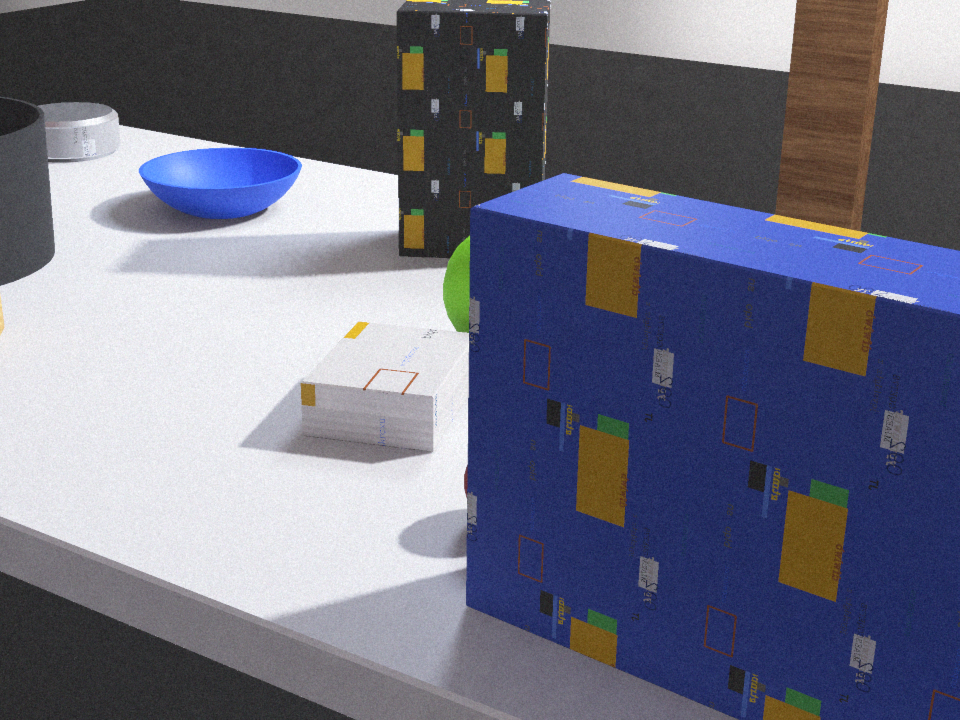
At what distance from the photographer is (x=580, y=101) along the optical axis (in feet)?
15.19

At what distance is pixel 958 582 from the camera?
16.48 inches

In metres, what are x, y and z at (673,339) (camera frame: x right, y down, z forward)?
(0.063, -0.007, 0.453)

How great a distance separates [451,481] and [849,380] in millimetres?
267

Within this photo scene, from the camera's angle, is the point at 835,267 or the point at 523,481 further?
the point at 523,481

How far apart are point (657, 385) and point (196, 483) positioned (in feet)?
0.88

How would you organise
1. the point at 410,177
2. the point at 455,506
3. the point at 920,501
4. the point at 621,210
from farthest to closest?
the point at 410,177
the point at 455,506
the point at 621,210
the point at 920,501

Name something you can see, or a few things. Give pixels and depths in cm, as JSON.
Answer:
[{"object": "bowl", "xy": [221, 175], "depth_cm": 109.2}, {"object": "box", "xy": [388, 387], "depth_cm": 67.4}]

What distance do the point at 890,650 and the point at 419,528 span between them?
23.1 centimetres

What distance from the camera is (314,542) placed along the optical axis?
596 mm

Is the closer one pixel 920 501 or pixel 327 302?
pixel 920 501

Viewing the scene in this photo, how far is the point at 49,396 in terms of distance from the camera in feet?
2.40

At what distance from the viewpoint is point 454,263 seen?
0.77m

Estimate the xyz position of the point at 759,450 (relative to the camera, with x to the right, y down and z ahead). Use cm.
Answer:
(9.0, 2.9, 44.6)

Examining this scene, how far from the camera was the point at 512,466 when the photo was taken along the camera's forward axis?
20.18 inches

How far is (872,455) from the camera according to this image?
42.3 cm

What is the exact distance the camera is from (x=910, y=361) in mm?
406

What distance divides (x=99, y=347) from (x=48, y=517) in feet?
0.66
